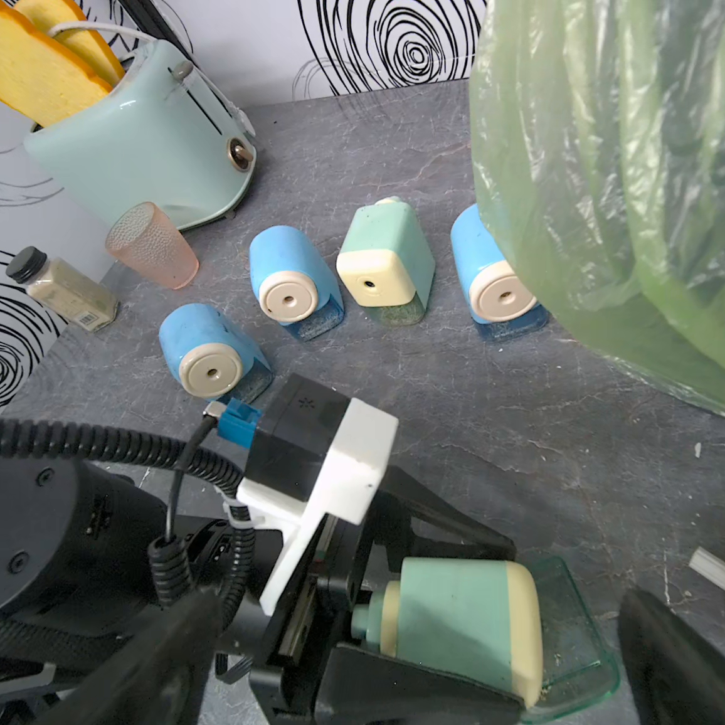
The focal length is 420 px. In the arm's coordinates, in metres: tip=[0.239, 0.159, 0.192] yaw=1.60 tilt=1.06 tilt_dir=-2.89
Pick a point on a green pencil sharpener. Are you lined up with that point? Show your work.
Green pencil sharpener: at (455, 615)
Going straight down, the gripper lands at: (505, 629)
Offset right in the image ≈ -0.019 m
Offset up in the image ≈ 0.005 m
Image right, in the arm's axes = (cos(yaw), sin(yaw)) = (cos(1.60), sin(1.60)) = (-0.029, 1.000)
Image up, in the arm's axes = (-sin(yaw), cos(yaw)) = (-1.000, -0.029)
Move = offset right × image right + offset up × image up = -0.019 × (-0.029, 1.000) + 0.005 × (-1.000, -0.029) = (-0.004, -0.019) m
Target = tip + move = (0.239, 0.159) + (-0.004, -0.019) = (0.235, 0.140) m
Length of the move = √((-0.004)² + (-0.019)²) = 0.019 m
Lined up (within 0.02 m)? 0.019 < 0.02, so yes
